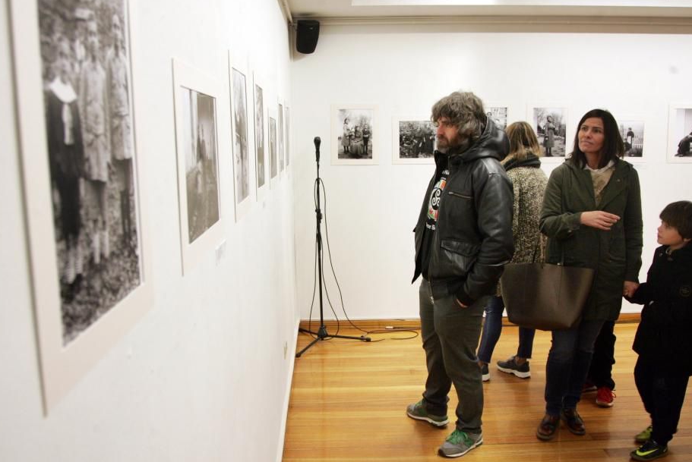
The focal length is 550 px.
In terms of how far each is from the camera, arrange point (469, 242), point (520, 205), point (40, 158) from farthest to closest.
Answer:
point (520, 205) → point (469, 242) → point (40, 158)

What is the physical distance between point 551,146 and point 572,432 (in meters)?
2.83

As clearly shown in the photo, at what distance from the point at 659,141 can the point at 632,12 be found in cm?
123

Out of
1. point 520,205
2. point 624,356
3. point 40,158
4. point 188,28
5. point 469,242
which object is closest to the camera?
point 40,158

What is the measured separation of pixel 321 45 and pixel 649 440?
12.6 feet

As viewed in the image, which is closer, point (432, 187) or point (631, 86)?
point (432, 187)

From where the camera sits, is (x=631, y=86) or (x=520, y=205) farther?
(x=631, y=86)

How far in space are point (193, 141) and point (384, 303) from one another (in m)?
4.26

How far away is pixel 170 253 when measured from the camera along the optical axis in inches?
36.7

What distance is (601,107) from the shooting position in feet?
16.8

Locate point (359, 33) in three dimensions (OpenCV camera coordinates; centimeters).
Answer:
(12, -175, 488)

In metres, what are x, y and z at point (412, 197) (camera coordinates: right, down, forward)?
(0.62, -0.31, 5.09)

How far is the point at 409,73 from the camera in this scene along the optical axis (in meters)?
4.96

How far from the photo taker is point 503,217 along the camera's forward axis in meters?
2.56

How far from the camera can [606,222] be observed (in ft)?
9.05

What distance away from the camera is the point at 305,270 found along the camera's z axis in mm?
5118

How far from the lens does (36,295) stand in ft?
1.54

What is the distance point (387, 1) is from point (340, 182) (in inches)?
61.8

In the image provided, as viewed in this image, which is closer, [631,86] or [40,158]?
[40,158]

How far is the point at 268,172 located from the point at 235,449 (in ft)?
4.48

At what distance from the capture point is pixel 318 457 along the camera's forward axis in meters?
2.97

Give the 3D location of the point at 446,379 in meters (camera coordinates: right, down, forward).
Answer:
(0.59, 0.88, 3.23)

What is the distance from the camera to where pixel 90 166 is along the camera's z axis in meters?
0.58
